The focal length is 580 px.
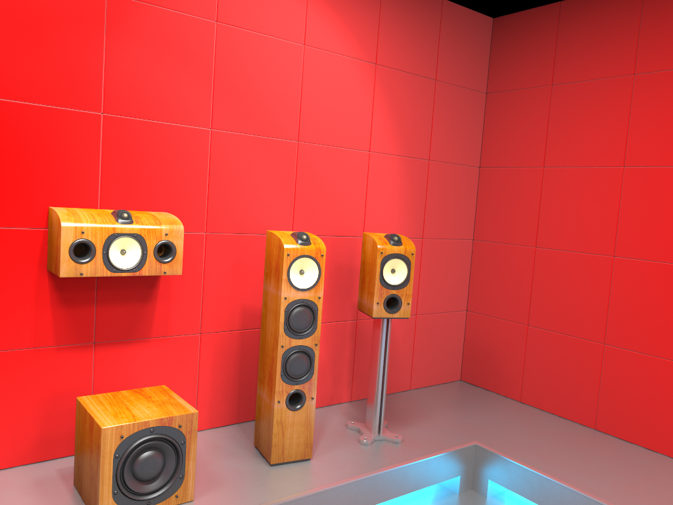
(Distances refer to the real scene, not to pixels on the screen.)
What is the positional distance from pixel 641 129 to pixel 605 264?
0.75 m

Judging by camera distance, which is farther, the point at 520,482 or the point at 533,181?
the point at 533,181

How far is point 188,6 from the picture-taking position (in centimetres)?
266

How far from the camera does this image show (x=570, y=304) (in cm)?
347

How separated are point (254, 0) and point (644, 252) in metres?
2.41

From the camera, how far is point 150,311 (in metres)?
2.71

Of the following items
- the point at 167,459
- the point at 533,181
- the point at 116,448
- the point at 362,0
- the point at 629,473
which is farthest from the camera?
the point at 533,181

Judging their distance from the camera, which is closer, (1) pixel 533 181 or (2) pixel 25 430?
(2) pixel 25 430

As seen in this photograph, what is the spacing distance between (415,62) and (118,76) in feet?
5.88

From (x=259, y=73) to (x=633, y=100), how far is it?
79.6 inches

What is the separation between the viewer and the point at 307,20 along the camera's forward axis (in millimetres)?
3050

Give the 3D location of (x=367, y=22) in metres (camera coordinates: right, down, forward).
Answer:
(0.18, -1.30, 3.29)

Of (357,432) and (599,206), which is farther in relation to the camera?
(599,206)

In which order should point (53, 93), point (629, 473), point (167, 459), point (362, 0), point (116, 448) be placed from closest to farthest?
point (116, 448)
point (167, 459)
point (53, 93)
point (629, 473)
point (362, 0)

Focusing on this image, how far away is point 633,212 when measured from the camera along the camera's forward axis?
10.4ft

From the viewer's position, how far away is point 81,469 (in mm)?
2224

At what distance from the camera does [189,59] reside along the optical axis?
8.83 ft

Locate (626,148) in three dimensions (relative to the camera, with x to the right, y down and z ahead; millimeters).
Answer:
(1597, -570, 3208)

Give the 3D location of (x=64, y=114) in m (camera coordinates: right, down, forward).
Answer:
(-1.12, -0.57, 2.40)

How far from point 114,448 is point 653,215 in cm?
282

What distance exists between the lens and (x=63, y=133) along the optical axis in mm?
2403

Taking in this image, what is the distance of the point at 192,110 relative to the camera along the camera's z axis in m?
2.73

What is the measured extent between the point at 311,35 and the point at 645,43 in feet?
5.89
